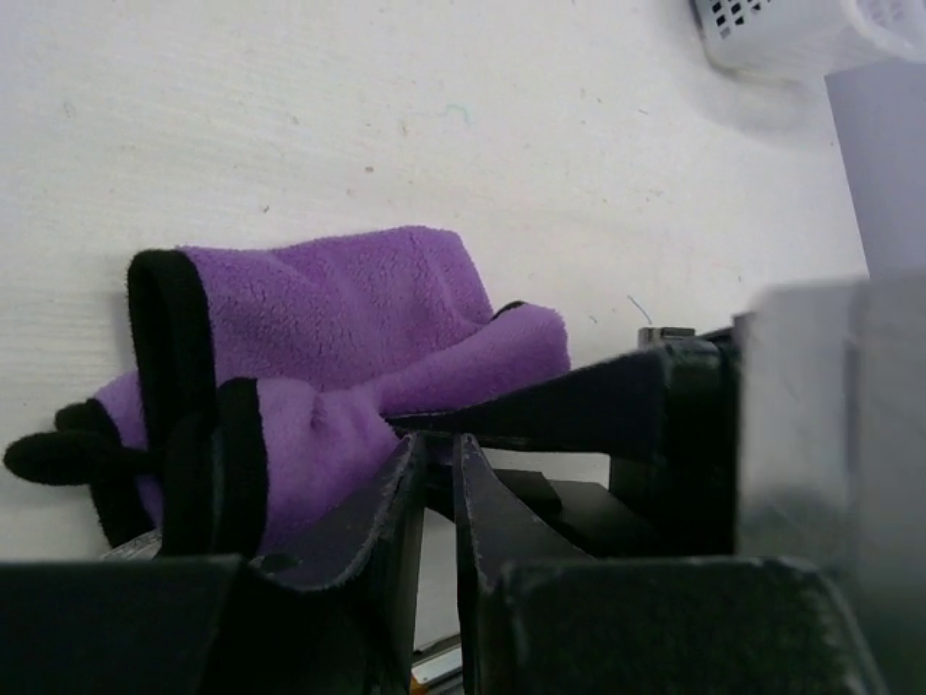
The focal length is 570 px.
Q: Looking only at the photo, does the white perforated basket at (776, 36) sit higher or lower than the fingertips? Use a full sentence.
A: In the photo, the white perforated basket at (776, 36) appears higher than the fingertips.
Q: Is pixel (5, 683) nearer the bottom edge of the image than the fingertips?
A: Yes.
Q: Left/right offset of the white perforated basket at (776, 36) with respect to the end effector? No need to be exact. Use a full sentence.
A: I need to move sideways to line up with the white perforated basket, and the move is 23 cm to the right.
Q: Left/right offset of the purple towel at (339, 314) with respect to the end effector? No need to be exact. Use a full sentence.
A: I need to move sideways to line up with the purple towel at (339, 314), and the move is 3 cm to the left.
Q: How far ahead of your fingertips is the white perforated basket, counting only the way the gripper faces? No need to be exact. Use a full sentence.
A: Looking down the gripper's axis, the fingertips are behind the white perforated basket by 36 cm.
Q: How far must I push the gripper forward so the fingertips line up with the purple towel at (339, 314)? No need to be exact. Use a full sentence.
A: Moving straight along its axis, the tool tip reaches the level of the purple towel at (339, 314) after 5 cm.
